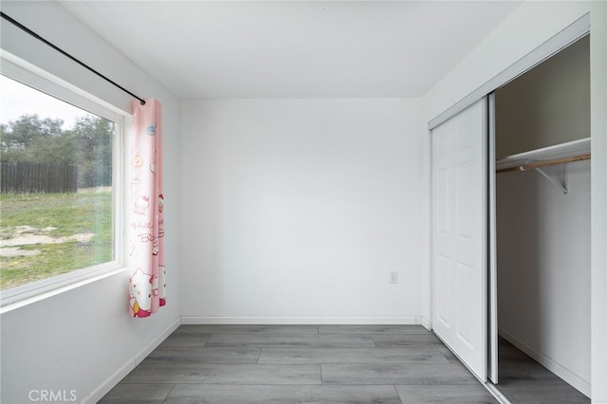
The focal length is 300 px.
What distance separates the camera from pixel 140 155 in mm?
2283

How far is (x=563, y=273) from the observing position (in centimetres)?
219

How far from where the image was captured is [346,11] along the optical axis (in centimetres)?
178

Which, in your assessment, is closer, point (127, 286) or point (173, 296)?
point (127, 286)

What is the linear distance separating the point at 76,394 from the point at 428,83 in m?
3.55

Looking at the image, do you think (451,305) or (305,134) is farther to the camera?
(305,134)

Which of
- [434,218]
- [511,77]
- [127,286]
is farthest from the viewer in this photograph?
[434,218]

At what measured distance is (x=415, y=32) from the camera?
2.00 metres

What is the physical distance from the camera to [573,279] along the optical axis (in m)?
2.11

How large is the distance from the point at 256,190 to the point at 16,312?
2.11 m

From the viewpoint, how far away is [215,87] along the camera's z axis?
293 centimetres

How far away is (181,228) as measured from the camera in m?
3.25

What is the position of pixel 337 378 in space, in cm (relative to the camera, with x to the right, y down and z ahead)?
(25, 130, 222)

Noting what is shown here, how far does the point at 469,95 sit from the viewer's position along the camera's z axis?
2277 mm

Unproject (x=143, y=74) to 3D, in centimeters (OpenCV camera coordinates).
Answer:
(-135, -108, 255)

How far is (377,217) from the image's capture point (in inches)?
127

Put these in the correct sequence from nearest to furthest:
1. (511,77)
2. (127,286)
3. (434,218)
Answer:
1. (511,77)
2. (127,286)
3. (434,218)

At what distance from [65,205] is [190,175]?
143cm

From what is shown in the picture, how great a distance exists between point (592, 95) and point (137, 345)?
10.6ft

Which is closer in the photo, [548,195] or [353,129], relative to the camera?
[548,195]

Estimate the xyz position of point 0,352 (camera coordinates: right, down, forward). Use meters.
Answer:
(-1.38, 0.68, 1.37)

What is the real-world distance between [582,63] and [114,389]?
3935 mm

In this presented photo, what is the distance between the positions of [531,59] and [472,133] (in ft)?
2.18
